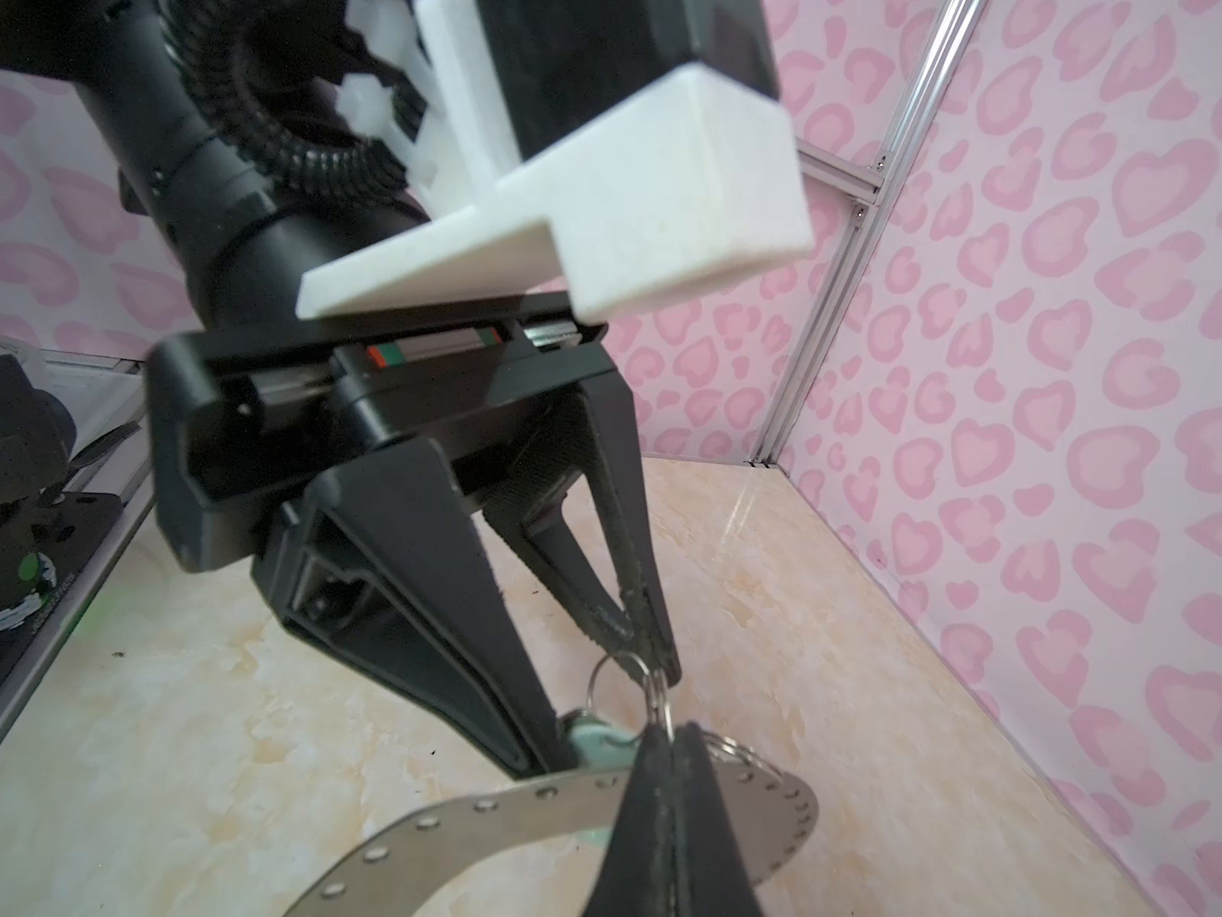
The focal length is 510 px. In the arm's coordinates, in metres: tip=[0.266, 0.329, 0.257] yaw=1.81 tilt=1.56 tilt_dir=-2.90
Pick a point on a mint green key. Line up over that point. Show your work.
Mint green key: pixel (599, 738)
Spot straight below the gripper: below the picture
Offset right in the picture ≈ -0.012 m
Offset up in the picture ≈ 0.011 m
Picture right, in the arm's axes = (cos(yaw), sin(yaw)) = (cos(1.81), sin(1.81)) = (-0.237, 0.972)
Picture up, in the arm's axes = (-sin(yaw), cos(yaw)) = (-0.972, -0.237)
Move = offset right * picture right + offset up * picture up = -0.012 * (-0.237, 0.972) + 0.011 * (-0.972, -0.237) = (-0.008, -0.014) m
Goal = tip + move = (0.266, 0.329) + (-0.008, -0.014) = (0.258, 0.315) m
Length of the move = sqrt((-0.008)^2 + (-0.014)^2) = 0.016 m
Already lined up (within 0.02 m)? 0.016 < 0.02, so yes
